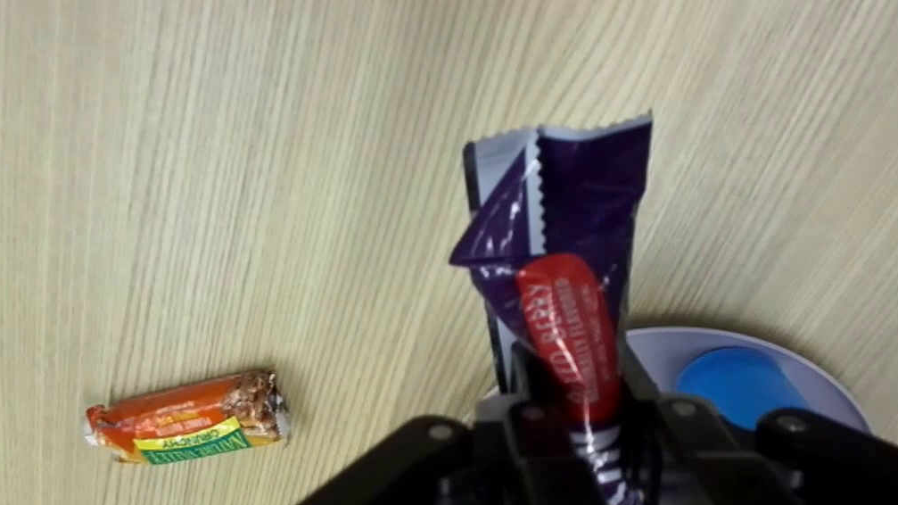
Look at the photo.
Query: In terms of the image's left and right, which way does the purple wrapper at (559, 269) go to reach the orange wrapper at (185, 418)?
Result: left
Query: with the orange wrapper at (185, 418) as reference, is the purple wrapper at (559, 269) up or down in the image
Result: up
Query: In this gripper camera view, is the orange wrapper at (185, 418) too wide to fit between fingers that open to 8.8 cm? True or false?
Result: false
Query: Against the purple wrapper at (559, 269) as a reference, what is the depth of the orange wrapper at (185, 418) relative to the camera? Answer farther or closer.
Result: farther
